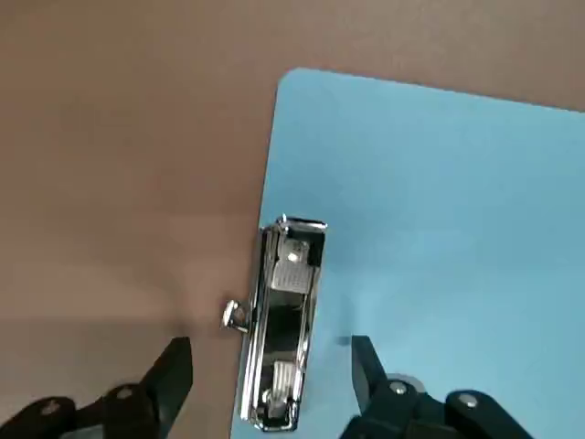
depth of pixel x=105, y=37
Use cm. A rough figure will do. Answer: 14 cm
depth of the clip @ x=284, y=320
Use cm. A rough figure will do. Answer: 16 cm
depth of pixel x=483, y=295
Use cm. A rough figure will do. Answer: 16 cm
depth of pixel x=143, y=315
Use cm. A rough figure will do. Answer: 16 cm
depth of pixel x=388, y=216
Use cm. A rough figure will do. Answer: 16 cm
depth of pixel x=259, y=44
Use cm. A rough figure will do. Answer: 14 cm
